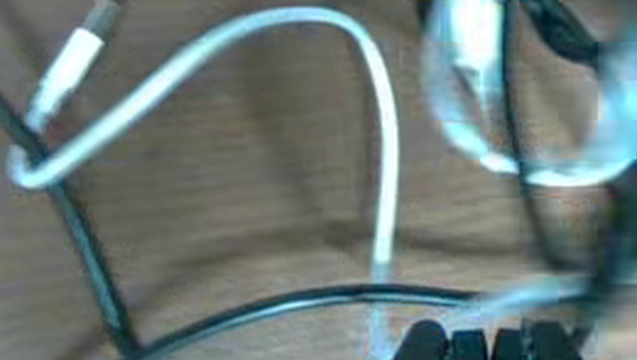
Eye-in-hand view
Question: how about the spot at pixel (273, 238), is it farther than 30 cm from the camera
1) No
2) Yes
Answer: 1

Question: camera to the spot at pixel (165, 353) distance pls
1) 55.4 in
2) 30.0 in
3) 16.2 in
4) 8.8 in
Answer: 4

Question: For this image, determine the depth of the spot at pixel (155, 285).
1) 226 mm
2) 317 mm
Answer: 1

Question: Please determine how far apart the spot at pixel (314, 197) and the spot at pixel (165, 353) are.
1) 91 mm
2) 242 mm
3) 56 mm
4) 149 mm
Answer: 3

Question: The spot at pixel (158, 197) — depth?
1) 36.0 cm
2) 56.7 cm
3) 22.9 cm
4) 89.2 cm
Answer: 3

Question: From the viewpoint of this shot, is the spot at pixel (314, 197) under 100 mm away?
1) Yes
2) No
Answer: 2

